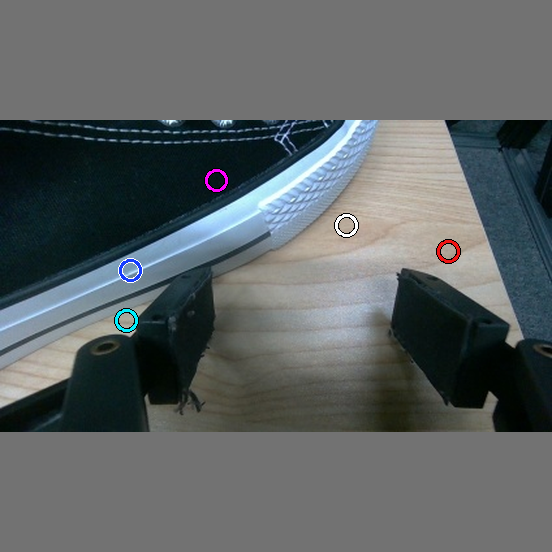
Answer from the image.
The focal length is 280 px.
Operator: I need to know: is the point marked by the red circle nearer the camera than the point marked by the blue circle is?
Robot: nope
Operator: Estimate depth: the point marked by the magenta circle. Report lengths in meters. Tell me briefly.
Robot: Roughly 0.095 m.
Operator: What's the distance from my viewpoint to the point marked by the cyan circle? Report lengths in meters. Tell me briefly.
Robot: About 0.106 m.
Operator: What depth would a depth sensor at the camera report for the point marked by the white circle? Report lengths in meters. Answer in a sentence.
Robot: I'd estimate 0.128 m.
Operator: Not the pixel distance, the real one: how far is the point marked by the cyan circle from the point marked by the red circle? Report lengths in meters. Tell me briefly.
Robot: About 0.134 m apart.
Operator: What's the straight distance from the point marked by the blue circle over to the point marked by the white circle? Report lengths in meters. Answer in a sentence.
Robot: It's about 0.090 m.
